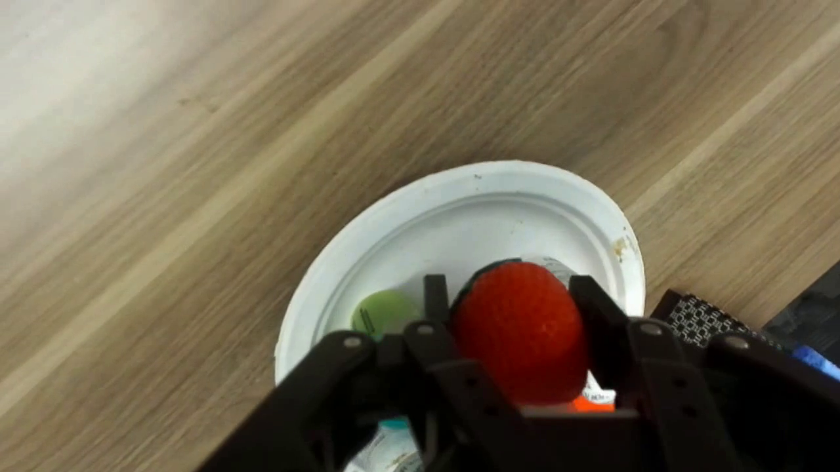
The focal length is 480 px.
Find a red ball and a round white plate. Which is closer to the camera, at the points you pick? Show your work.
Red ball: pixel (517, 323), depth ≈ 13.8 cm
Round white plate: pixel (488, 212), depth ≈ 25.6 cm
Depths: 13.8 < 25.6
Closer to the camera: red ball
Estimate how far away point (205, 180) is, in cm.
21.6
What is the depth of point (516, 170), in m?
0.23
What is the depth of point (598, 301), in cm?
14.5
